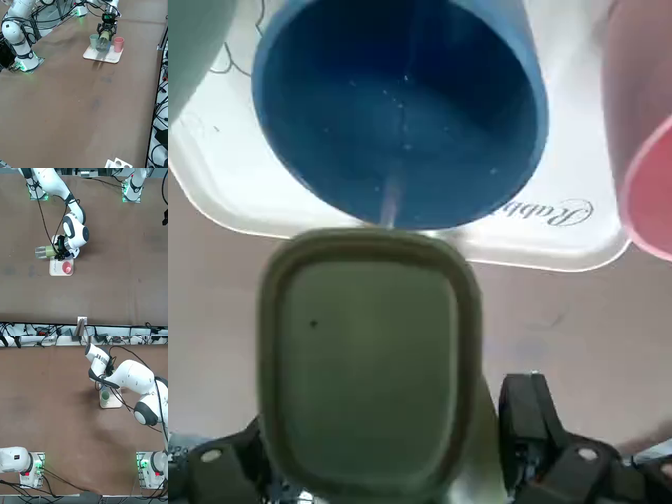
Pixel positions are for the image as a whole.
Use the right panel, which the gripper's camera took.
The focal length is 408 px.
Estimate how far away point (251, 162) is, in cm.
26.3
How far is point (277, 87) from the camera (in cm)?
10.8
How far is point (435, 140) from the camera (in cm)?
15.8
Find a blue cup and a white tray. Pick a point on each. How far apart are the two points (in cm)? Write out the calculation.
Blue cup: at (398, 104), depth ≈ 16.8 cm
White tray: at (545, 225), depth ≈ 28.5 cm
Gap across the image ≈ 9.9 cm
Depth gap = 28.5 - 16.8 = 11.7 cm
Straight-line distance = sqrt(gap across the image^2 + depth gap^2) = sqrt(9.9^2 + 11.7^2) = 15.3 cm
